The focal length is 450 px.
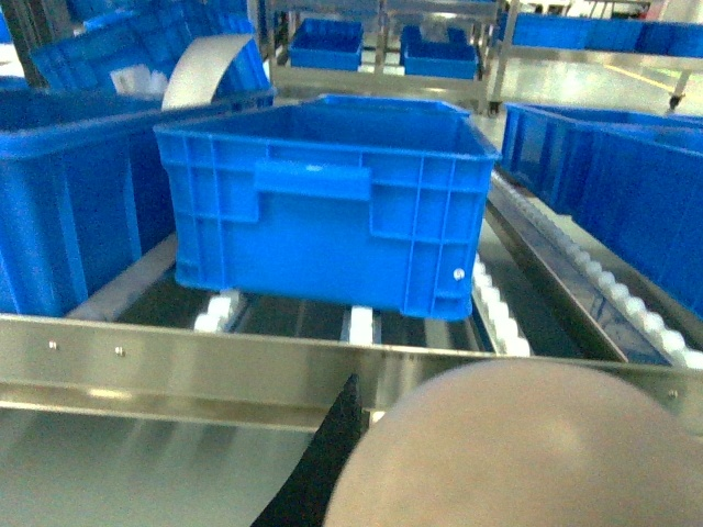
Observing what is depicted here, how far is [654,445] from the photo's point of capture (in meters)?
0.071

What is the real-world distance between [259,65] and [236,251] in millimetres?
749

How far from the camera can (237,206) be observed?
41.9 cm

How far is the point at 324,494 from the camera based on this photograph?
0.081 metres

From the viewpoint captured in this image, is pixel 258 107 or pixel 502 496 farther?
pixel 258 107

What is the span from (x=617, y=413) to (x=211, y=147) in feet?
1.274

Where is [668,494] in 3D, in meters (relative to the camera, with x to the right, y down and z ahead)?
(0.046, 0.033, 0.066)

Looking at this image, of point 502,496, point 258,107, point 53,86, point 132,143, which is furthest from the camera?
point 258,107

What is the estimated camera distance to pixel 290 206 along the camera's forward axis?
1.350ft

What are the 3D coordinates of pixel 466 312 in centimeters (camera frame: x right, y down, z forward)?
(10.1, 3.8, 43.5)

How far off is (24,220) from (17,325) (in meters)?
0.092

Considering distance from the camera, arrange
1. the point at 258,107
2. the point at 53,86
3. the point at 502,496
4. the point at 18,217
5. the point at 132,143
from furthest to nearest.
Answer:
the point at 258,107
the point at 53,86
the point at 132,143
the point at 18,217
the point at 502,496

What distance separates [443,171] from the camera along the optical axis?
0.374m

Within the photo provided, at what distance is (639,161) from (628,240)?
11.0cm

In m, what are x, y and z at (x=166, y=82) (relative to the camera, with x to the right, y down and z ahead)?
(-0.359, -0.349, 0.799)

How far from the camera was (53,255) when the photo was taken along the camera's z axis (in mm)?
364

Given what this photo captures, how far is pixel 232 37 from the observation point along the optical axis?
73.5 centimetres

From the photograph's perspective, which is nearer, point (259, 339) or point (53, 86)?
point (259, 339)

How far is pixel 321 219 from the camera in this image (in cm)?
41.3

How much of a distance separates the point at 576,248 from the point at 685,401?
35.6 cm

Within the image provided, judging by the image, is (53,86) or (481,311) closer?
(481,311)

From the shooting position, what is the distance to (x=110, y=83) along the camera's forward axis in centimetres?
79.9
